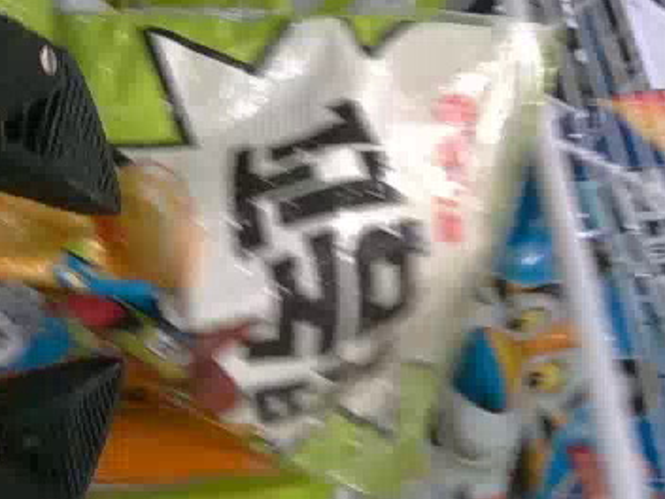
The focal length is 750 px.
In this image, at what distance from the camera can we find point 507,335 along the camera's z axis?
0.45m

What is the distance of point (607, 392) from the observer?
239 millimetres

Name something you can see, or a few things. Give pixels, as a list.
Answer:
- green-and-white snack bag (335,195)

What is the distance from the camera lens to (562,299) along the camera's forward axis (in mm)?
437

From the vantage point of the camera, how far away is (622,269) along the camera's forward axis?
1.376ft

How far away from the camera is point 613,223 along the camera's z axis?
1.416 ft

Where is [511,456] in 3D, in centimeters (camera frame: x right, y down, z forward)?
(10.3, 12.0, 42.1)

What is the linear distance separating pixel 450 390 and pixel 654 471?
5.12 inches

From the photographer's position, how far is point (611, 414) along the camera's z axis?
0.23 m

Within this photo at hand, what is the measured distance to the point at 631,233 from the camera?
0.42 metres

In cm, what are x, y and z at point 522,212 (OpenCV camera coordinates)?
(12.1, -2.3, 46.8)

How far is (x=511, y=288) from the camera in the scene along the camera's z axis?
1.506 ft
